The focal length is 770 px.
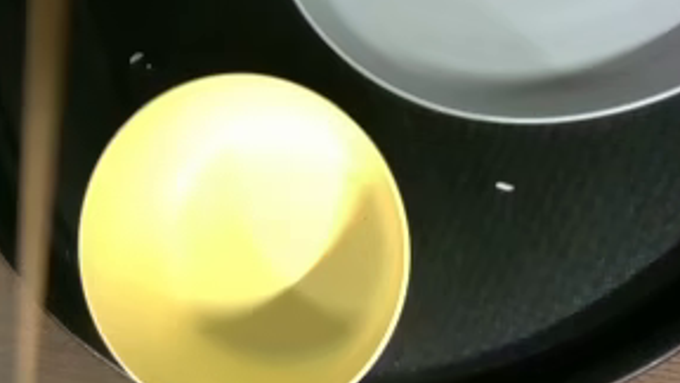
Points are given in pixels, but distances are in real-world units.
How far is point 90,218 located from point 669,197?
0.629 ft

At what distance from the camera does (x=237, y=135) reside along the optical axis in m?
0.277

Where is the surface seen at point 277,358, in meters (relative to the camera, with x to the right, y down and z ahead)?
(-0.023, 0.060, 0.276)

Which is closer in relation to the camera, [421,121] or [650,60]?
[650,60]

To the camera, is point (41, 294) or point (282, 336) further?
point (41, 294)

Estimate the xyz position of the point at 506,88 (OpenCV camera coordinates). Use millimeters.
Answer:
(54, -34, 276)

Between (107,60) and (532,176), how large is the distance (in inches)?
6.87

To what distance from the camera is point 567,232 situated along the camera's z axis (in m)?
0.280

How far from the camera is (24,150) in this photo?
331 mm

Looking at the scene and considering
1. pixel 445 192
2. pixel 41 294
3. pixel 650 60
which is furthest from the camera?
pixel 41 294

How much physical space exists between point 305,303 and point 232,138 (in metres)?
0.066

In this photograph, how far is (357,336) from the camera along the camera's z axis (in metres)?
0.269

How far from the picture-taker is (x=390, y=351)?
0.967ft

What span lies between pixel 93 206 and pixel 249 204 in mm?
58

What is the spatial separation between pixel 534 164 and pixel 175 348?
0.140 meters

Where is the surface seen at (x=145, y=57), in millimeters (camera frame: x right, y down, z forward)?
(-81, -56, 315)

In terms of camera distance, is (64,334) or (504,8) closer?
(504,8)

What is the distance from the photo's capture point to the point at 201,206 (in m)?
0.286

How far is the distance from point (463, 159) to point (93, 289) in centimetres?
13.9

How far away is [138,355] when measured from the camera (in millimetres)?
259

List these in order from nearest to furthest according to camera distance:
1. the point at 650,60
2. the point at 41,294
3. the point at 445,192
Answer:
the point at 650,60, the point at 445,192, the point at 41,294

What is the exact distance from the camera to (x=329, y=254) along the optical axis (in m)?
0.285

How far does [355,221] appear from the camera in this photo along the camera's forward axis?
28.1cm
